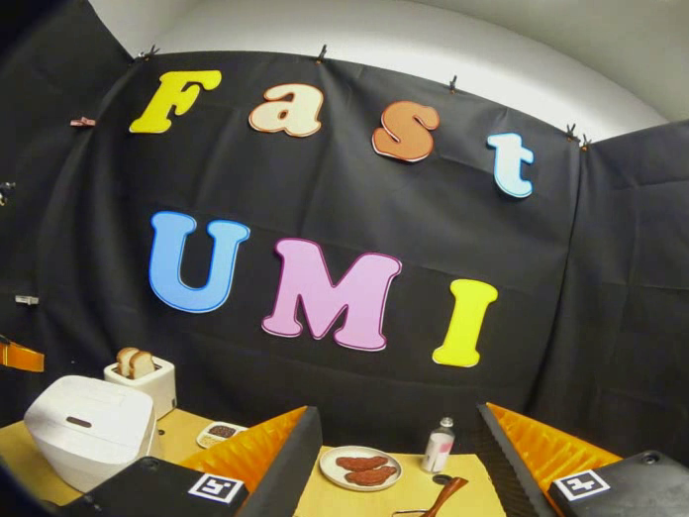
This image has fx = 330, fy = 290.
Query: How far does the camera sit from the spot at pixel (420, 487)?
Options: 1.101 m | 0.128 m | 0.262 m | 0.538 m
Result: 0.538 m
Query: Compute the depth of the spot at pixel (635, 332) in camera coordinates.
Options: 0.606 m | 0.868 m
Result: 0.606 m
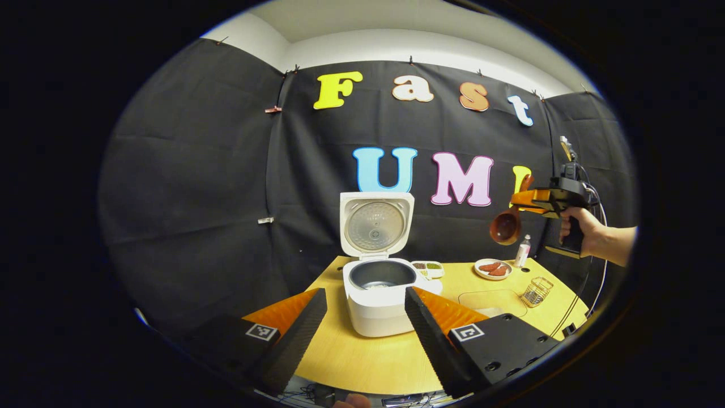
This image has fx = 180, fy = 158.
Query: How far does the camera sit from the spot at pixel (337, 184)?
Options: 0.970 m | 1.511 m
Result: 0.970 m
Query: Compute the depth of the spot at pixel (309, 255) in camera coordinates.
Options: 1.051 m | 0.482 m | 2.290 m
Result: 1.051 m
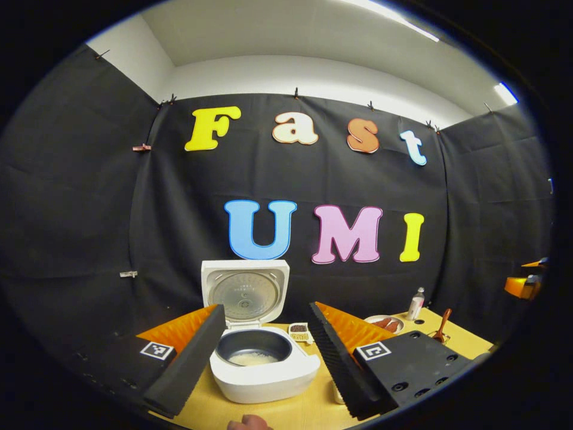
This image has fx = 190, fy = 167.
Query: How far does the camera sit from the spot at pixel (280, 355)?
Options: 1.180 m | 0.402 m | 0.824 m | 0.576 m
Result: 0.402 m
Query: Compute the depth of the spot at pixel (241, 276) in camera coordinates.
Options: 0.319 m | 0.468 m
Result: 0.468 m
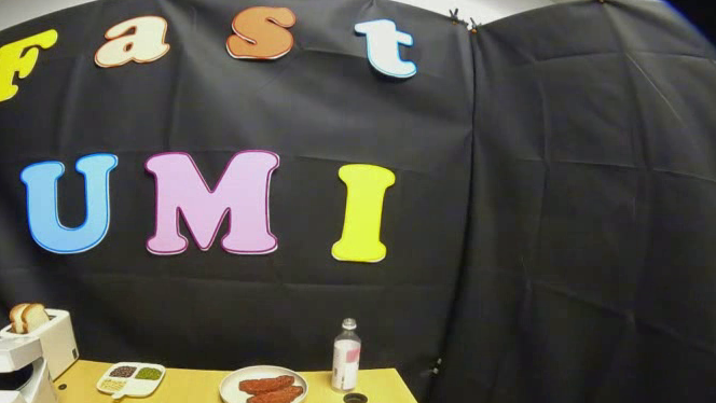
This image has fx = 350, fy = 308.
Query: How far does the camera sit from the spot at pixel (420, 79)?
Options: 1.894 m | 1.064 m
Result: 1.064 m
Query: Compute the depth of the spot at pixel (473, 379) in camera coordinates.
Options: 4.841 m | 1.566 m | 0.891 m | 2.754 m
Result: 0.891 m
